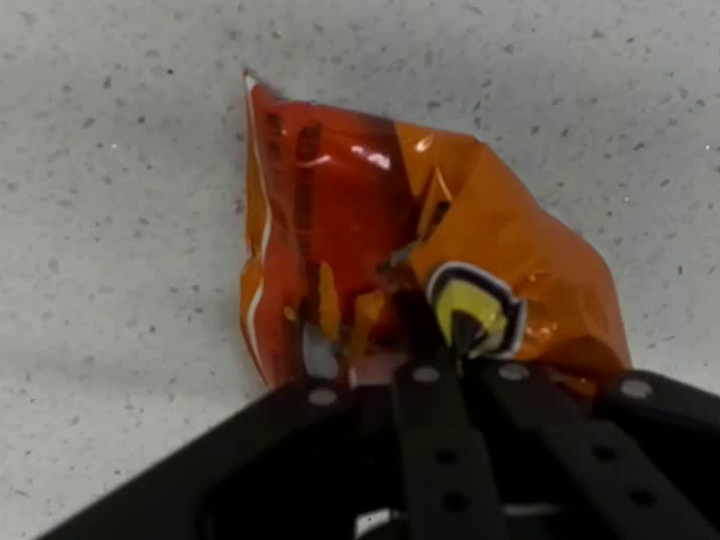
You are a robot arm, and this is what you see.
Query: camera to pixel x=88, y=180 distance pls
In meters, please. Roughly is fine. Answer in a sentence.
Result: From where the picture was taken, pixel x=88, y=180 is about 0.19 meters away.
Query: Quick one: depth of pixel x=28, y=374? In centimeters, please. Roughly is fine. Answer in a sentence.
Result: Looking through the camera, pixel x=28, y=374 is about 21 centimeters away.
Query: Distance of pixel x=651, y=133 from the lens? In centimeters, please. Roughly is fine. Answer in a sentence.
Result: In this image, the depth of pixel x=651, y=133 is roughly 22 centimeters.
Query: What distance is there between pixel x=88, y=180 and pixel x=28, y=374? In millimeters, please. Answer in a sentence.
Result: The 3D distance between pixel x=88, y=180 and pixel x=28, y=374 comes to 67 millimeters.
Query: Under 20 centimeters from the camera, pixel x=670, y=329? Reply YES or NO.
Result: NO
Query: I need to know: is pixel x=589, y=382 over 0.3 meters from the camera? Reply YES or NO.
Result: NO
